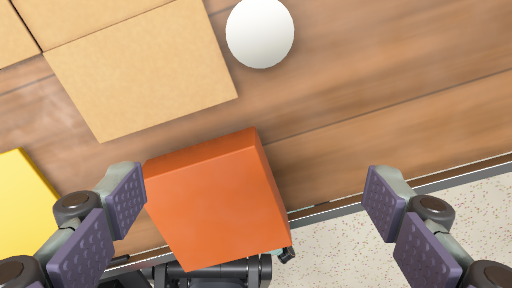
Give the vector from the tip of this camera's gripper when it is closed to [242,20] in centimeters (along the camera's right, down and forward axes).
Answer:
(-1.1, -12.5, 10.6)

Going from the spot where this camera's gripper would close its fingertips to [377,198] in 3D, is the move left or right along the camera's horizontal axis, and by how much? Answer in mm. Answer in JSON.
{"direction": "right", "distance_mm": 54}

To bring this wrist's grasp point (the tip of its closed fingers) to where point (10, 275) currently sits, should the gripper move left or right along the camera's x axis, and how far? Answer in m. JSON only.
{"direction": "left", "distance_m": 0.063}

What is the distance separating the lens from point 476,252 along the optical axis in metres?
1.548

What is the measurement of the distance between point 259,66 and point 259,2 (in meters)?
0.053

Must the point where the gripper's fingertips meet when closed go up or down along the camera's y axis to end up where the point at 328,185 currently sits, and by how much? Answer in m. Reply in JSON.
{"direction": "down", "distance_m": 0.031}

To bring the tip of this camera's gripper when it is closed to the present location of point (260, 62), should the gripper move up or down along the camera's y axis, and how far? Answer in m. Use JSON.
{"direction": "up", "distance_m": 0.093}

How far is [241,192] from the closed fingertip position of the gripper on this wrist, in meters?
0.148

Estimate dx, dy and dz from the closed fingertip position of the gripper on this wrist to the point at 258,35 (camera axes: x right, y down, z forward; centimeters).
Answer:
(0.3, -11.4, 11.2)

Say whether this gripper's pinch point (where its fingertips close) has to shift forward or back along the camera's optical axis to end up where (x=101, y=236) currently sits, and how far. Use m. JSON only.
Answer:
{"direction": "back", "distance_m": 0.039}

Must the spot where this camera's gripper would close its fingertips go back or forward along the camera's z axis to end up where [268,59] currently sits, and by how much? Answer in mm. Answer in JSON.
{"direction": "forward", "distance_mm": 120}

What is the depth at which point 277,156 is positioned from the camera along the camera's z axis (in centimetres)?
32.3

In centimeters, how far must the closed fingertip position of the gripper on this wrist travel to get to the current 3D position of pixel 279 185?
20.5

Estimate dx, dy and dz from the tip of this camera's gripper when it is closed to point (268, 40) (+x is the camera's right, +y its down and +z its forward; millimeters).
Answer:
(12, -110, 113)

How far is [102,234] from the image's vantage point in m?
0.100

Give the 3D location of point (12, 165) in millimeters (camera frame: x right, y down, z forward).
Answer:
(-269, 24, 316)

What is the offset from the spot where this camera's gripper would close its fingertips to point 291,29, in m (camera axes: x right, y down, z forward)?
(0.031, -0.118, 0.110)

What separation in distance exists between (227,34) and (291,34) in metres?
0.056

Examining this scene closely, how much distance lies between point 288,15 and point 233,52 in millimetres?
57

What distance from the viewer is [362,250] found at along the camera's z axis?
5.036ft
